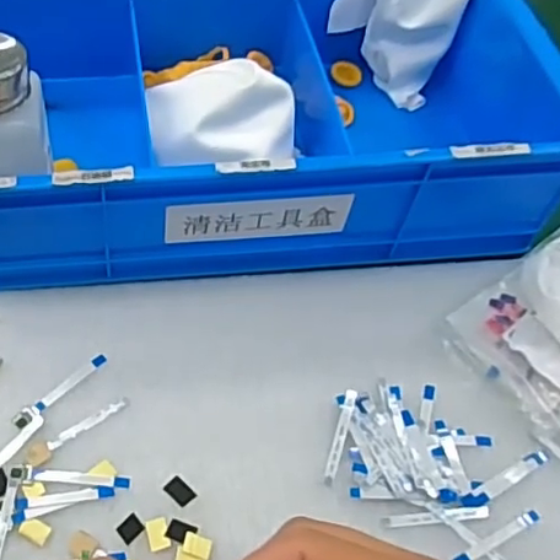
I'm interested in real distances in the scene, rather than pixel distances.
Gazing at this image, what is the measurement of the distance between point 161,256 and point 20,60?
131 mm

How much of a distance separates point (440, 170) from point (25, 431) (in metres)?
0.252

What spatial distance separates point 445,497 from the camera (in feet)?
1.193

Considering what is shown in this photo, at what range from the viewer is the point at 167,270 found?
40.7 cm

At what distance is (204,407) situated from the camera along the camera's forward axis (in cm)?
37.1

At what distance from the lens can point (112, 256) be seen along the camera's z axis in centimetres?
38.8

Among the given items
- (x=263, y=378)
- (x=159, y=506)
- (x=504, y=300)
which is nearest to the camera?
(x=159, y=506)

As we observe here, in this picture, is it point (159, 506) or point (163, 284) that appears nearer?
point (159, 506)

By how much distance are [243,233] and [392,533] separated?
17.2cm

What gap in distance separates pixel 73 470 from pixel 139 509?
0.038 metres

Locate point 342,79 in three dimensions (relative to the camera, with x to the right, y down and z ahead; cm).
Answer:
(3.9, -14.3, 54.0)

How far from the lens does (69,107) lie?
0.492 m

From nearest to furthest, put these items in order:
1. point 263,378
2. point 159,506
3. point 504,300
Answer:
1. point 159,506
2. point 263,378
3. point 504,300

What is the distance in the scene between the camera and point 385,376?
0.397m

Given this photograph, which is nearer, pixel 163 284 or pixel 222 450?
pixel 222 450

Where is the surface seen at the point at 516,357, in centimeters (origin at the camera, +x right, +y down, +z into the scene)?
(12.0, 4.3, 40.4)

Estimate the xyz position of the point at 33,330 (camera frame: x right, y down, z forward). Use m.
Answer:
(-0.138, 0.029, 0.376)

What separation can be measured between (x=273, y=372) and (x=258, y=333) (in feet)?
0.082

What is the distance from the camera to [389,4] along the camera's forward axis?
50.6cm

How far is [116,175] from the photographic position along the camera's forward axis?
34.0 cm

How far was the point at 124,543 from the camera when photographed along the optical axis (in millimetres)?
326

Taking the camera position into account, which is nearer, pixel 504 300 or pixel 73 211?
pixel 73 211

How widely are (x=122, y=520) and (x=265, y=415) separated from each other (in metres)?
0.092
